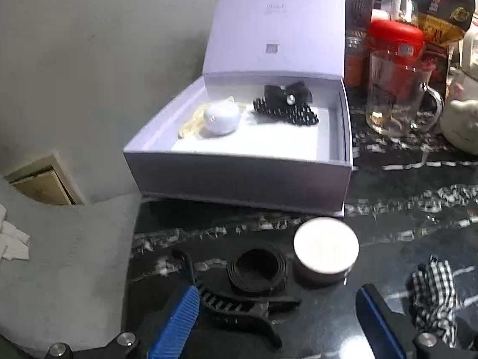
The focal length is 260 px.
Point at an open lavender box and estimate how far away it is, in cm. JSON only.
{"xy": [244, 174], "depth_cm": 22.6}
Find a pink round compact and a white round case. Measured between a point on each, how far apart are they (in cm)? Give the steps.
Pink round compact: pixel (326, 249), depth ≈ 19.3 cm
White round case: pixel (222, 118), depth ≈ 31.5 cm
Gap across the image ≈ 18.6 cm
Depth gap = 31.5 − 19.3 = 12.2 cm
Straight-line distance = √(gap across the image² + depth gap²) = √(18.6² + 12.2²) = 22.2 cm
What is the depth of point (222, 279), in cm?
20.2
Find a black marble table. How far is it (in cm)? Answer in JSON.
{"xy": [435, 206], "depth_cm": 25.1}
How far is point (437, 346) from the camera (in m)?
0.065
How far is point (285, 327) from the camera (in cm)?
17.4
